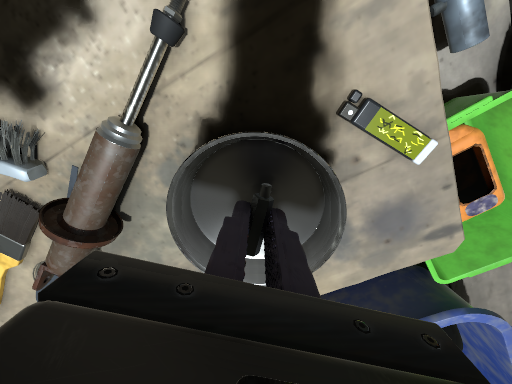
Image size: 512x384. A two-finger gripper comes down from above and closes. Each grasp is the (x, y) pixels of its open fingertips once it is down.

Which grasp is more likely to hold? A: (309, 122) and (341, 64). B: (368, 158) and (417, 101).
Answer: B

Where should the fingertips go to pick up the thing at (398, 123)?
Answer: [[366, 150], [404, 101]]

